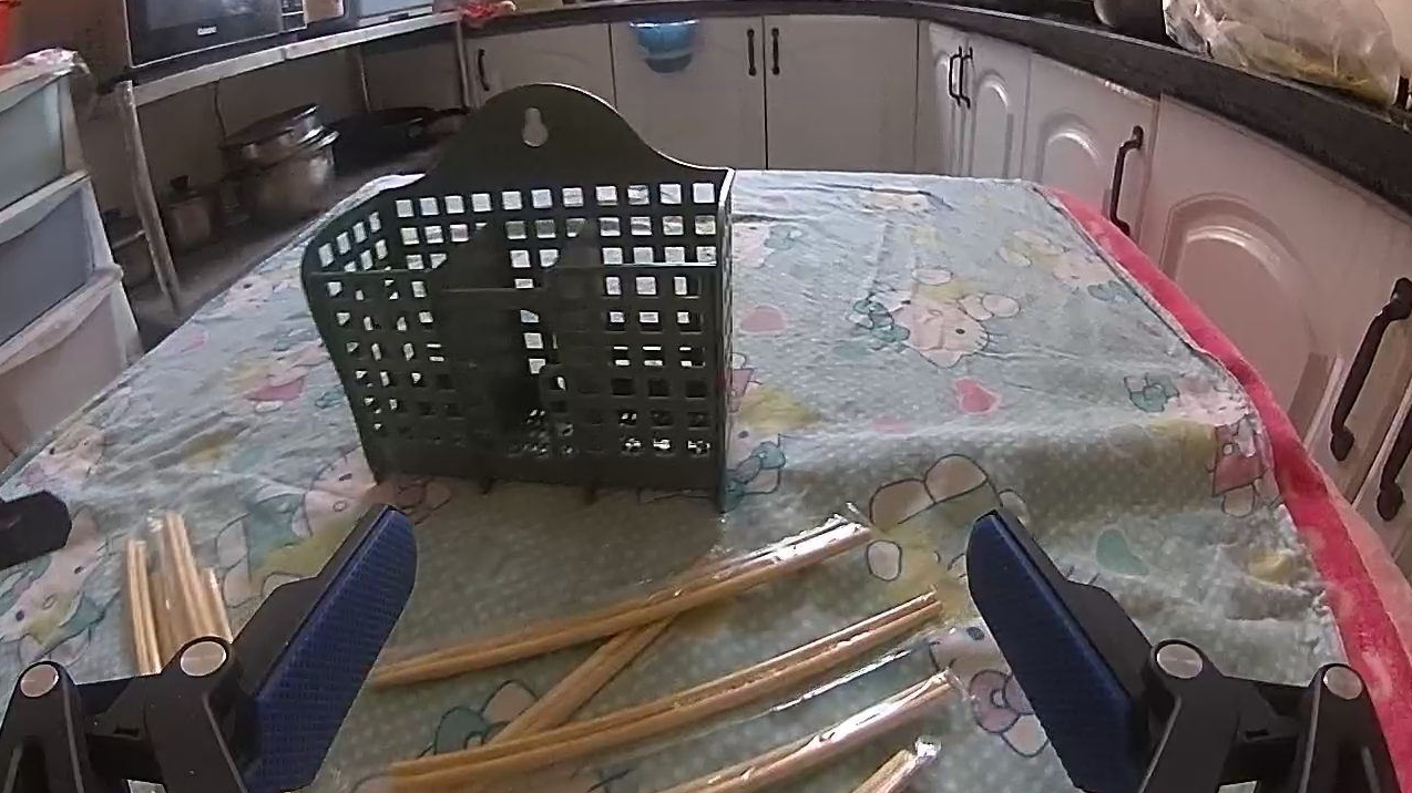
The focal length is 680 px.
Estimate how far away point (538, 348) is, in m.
0.268
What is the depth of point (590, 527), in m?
0.271
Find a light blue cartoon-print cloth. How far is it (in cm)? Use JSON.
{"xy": [934, 341], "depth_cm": 38.5}
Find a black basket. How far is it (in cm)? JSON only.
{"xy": [522, 311], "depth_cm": 25.3}
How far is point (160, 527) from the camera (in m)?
0.253
